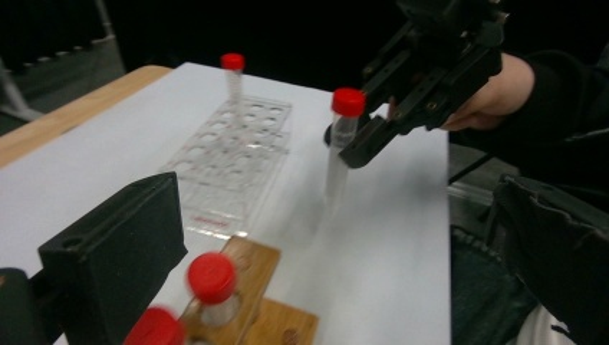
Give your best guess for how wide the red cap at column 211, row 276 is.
0.7 in
